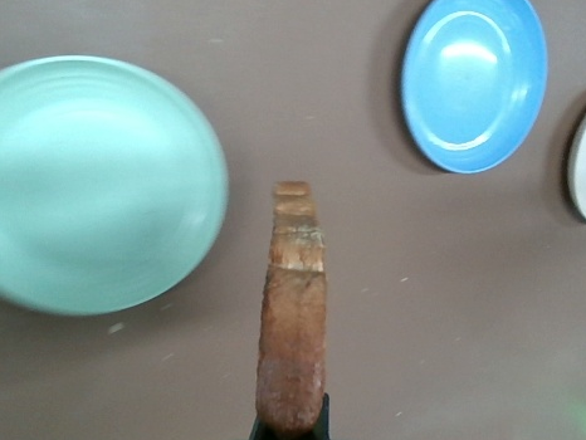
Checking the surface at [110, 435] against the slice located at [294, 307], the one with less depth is the slice located at [294, 307].
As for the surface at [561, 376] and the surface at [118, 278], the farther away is the surface at [561, 376].
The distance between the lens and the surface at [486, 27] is 52.0 centimeters.
